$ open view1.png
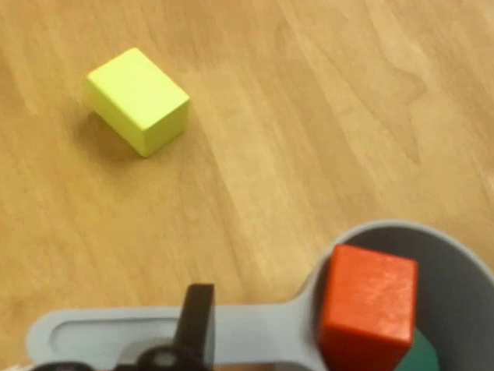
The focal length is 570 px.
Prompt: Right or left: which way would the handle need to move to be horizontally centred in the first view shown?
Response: Right.

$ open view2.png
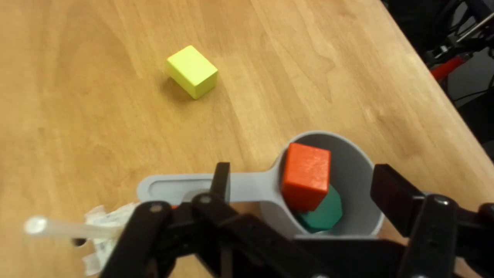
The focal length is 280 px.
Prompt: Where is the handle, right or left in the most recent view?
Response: Left.

